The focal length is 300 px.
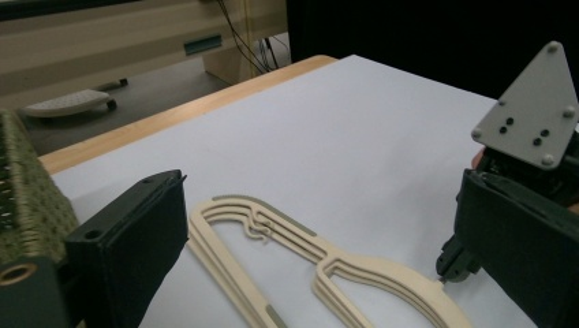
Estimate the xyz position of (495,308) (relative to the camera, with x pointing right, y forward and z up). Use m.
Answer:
(0.170, 0.243, -0.119)

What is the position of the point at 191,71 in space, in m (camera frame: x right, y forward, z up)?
(-0.718, 2.166, 0.677)

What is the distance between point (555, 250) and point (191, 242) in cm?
28.6

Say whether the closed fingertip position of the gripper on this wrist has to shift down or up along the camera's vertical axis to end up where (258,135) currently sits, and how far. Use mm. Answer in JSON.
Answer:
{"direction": "up", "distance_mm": 50}

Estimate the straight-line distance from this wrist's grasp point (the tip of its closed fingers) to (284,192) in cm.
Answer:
24.1

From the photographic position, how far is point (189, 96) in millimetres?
1862

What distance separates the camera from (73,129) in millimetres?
1587

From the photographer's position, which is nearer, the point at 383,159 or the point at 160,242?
the point at 160,242

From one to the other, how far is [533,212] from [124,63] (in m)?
1.560

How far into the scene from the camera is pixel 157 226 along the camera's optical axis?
76 millimetres

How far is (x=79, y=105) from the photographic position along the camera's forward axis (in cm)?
158.3

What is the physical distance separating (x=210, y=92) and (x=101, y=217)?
6.410 ft

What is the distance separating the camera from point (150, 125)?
0.506 m

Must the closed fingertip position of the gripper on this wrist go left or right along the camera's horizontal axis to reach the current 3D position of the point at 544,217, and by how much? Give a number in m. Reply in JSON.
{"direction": "right", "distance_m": 0.047}

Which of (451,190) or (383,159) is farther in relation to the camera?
(383,159)

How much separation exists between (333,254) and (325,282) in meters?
0.028

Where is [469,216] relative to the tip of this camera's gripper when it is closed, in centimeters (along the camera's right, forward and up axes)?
(4.3, -2.7, -0.8)

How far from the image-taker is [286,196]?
1.140 feet

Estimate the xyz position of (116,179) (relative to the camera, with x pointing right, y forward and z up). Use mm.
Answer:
(-219, 374, -20)

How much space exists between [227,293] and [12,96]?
136.7 centimetres

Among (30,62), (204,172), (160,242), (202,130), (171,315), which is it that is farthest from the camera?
(30,62)

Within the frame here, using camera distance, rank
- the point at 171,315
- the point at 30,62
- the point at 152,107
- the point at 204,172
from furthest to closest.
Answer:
the point at 152,107
the point at 30,62
the point at 204,172
the point at 171,315

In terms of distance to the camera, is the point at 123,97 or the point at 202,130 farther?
the point at 123,97

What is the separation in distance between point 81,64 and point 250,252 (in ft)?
4.389

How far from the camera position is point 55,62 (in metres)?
1.156

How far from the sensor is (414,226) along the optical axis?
12.20 inches

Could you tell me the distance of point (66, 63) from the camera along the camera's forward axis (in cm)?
118.1
